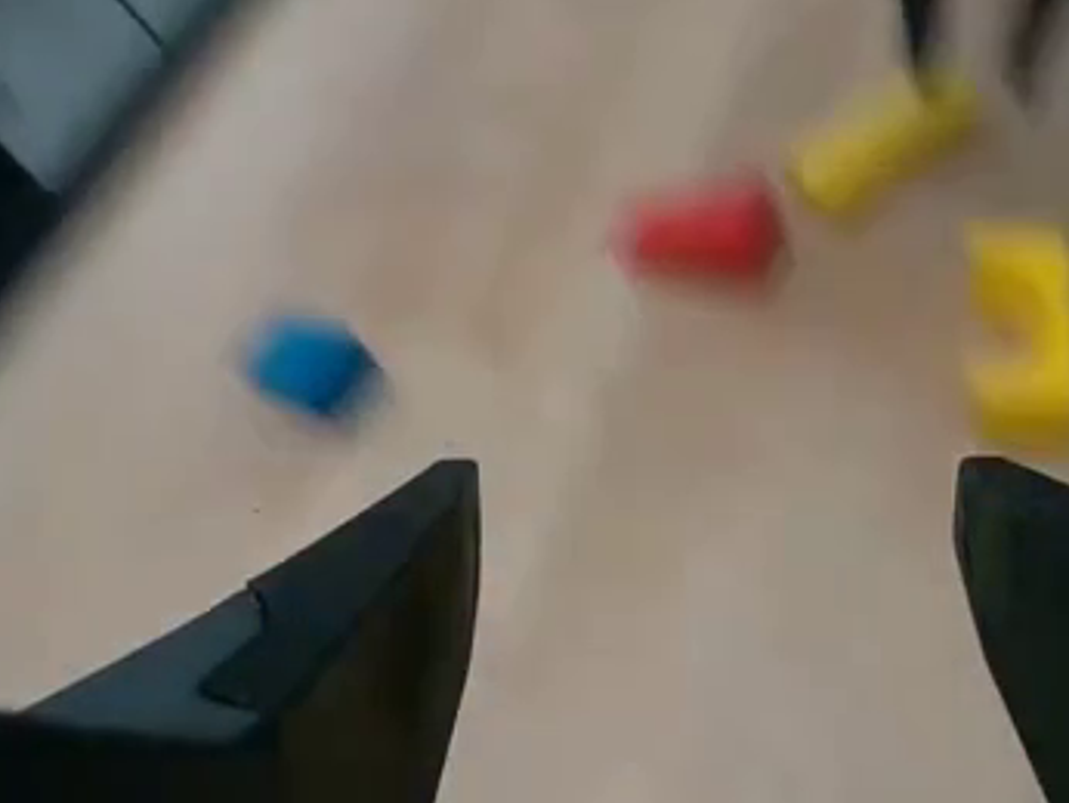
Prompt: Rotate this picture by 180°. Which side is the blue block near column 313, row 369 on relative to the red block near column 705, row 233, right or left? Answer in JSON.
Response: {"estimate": "right"}

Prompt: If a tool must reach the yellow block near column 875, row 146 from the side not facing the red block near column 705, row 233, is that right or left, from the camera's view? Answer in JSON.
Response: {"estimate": "right"}

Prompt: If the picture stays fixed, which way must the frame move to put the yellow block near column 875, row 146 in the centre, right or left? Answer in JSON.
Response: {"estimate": "right"}

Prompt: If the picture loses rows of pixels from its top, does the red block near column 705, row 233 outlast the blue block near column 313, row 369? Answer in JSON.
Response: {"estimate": "no"}

